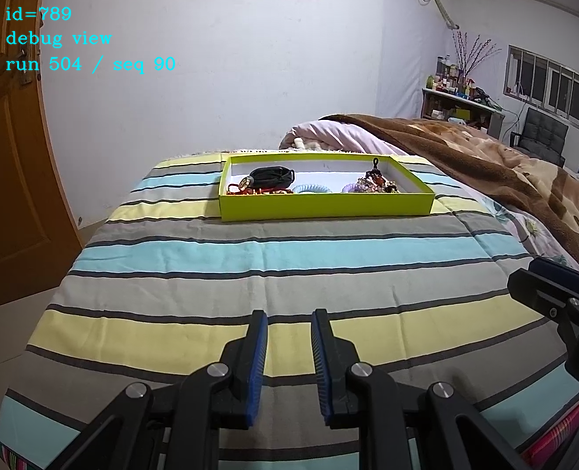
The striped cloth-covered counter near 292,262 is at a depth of 25.5 centimeters.
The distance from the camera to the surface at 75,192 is 99.6 centimeters.
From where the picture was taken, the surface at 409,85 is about 190.4 centimeters away.
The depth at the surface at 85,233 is 108.4 centimeters.
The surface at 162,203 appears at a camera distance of 34.9 centimeters.
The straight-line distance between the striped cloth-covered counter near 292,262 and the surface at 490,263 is 23.8 centimeters.
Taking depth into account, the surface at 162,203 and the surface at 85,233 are 112.3 centimeters apart.
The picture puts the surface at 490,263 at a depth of 25.7 centimeters.
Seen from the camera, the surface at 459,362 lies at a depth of 15.9 centimeters.
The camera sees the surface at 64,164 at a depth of 90.0 centimeters.
